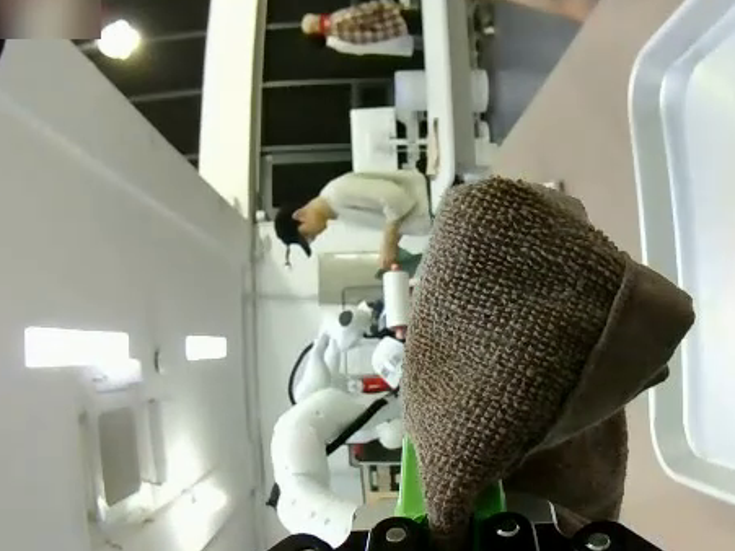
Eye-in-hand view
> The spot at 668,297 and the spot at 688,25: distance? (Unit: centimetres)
~37.3 centimetres.
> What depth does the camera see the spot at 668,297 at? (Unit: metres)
~0.112 metres.
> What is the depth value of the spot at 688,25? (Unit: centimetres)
~37.5 centimetres.
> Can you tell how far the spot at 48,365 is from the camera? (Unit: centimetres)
~245.8 centimetres.
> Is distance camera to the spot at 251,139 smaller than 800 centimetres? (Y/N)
Y.
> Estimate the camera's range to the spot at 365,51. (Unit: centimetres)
~521.2 centimetres.
